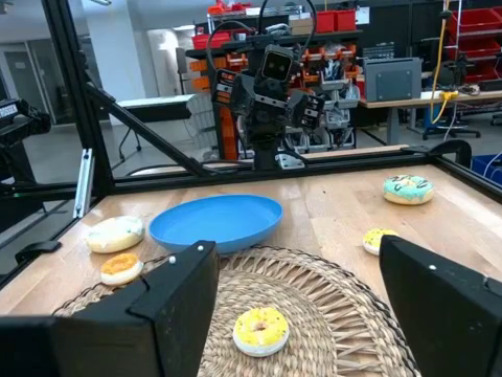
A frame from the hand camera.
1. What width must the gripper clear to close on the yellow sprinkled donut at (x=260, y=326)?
1.8 in
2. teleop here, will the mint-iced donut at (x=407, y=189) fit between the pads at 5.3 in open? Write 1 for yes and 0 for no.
1
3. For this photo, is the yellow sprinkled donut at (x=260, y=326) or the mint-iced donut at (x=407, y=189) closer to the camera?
The yellow sprinkled donut
